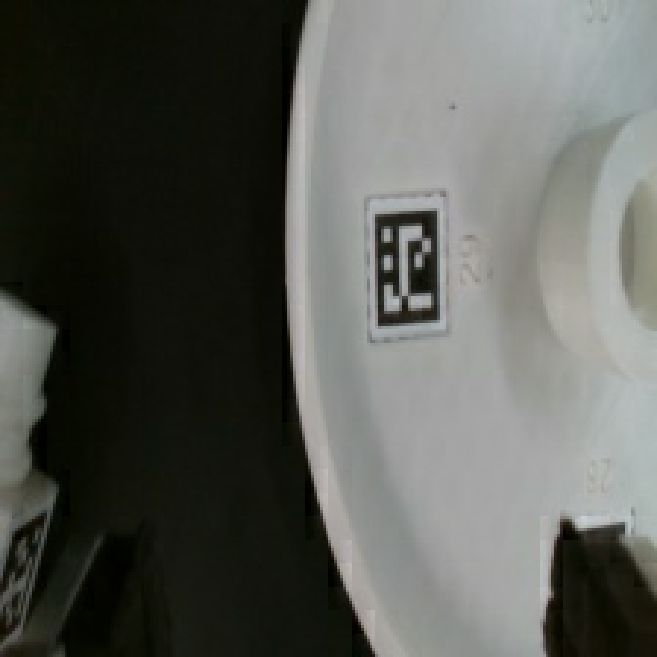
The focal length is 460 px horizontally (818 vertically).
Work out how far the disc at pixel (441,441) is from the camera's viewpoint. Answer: 15.0 cm.
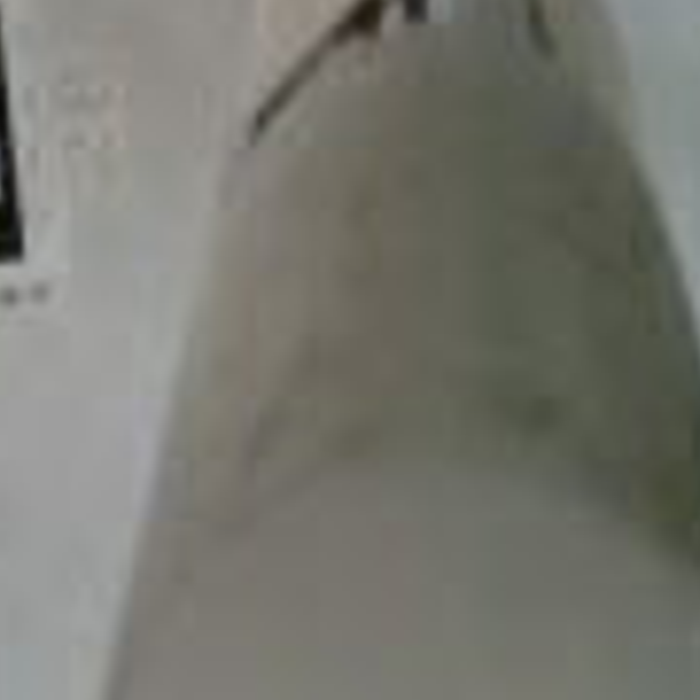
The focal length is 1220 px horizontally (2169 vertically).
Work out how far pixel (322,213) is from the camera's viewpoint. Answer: 8.9 cm.
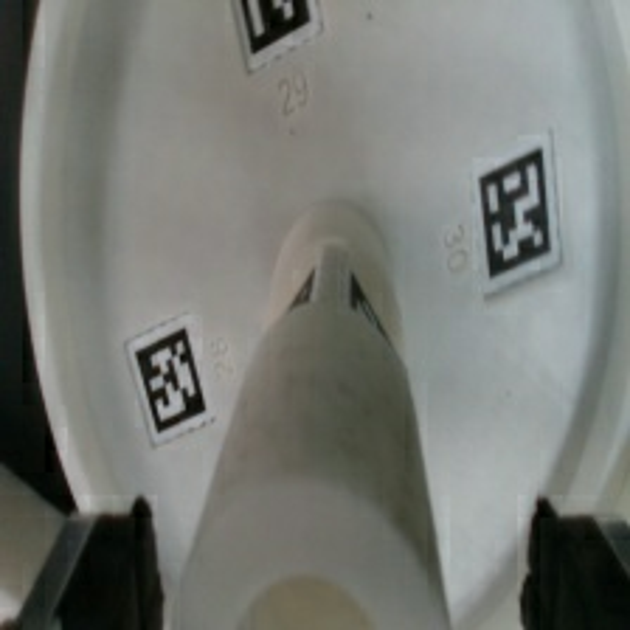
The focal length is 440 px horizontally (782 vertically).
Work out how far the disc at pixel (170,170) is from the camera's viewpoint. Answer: 15.2 cm.
